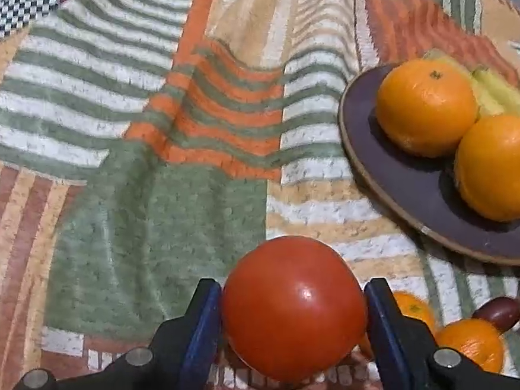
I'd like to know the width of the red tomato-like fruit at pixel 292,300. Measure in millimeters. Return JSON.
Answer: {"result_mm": 44}
